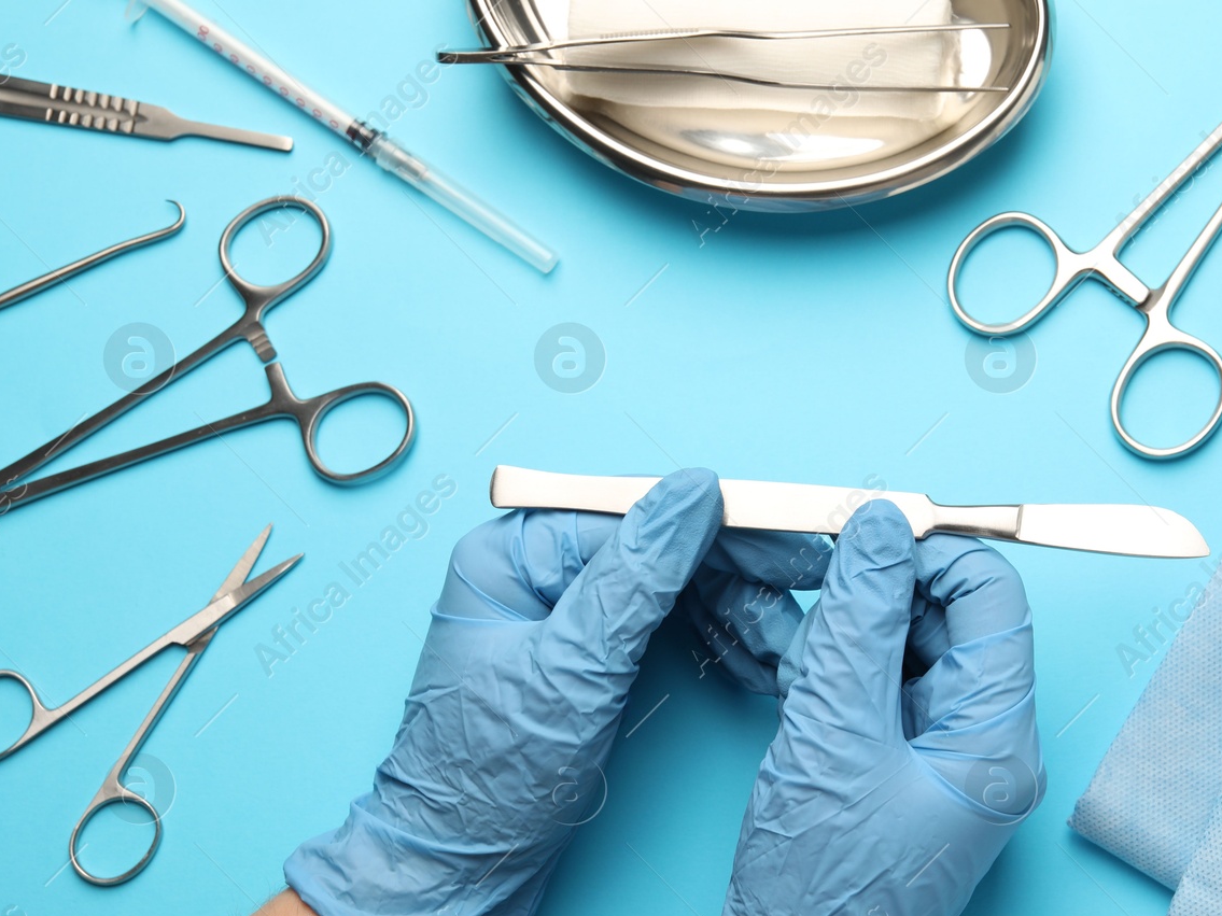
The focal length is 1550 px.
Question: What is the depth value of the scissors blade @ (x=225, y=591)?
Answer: The scissors blade @ (x=225, y=591) sits about 41.8 centimeters away.

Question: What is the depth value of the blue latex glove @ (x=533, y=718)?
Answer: The blue latex glove @ (x=533, y=718) sits about 36.9 centimeters away.

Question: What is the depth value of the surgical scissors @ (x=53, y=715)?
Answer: The surgical scissors @ (x=53, y=715) sits about 41.6 centimeters away.

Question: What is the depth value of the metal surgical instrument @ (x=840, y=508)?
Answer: The metal surgical instrument @ (x=840, y=508) sits about 36.6 centimeters away.

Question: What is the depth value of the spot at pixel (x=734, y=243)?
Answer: The spot at pixel (x=734, y=243) sits about 42.1 centimeters away.

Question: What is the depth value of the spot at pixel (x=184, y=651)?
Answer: The spot at pixel (x=184, y=651) sits about 41.8 centimeters away.

